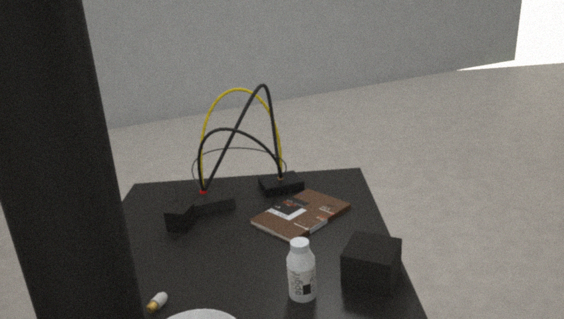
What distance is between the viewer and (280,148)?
107.8 cm

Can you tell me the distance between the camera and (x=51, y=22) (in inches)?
8.56

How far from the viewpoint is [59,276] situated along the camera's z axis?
259 millimetres

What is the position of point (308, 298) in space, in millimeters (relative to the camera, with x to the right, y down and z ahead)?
(43, 223, 715)

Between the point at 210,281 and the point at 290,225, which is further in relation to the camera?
the point at 290,225

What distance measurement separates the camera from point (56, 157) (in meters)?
0.23

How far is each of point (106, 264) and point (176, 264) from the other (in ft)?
1.94

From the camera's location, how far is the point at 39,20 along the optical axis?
21.3 cm

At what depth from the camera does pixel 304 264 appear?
69.0cm

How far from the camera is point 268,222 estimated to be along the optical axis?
936 mm

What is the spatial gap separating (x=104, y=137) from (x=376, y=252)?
55.3cm

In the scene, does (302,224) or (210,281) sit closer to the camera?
(210,281)

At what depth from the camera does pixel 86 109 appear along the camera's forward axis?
243mm

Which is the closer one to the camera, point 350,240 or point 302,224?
point 350,240

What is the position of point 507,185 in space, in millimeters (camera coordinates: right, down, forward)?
(1210, 141, 2398)

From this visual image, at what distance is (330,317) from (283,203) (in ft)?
1.21

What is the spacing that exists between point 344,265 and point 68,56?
586 mm

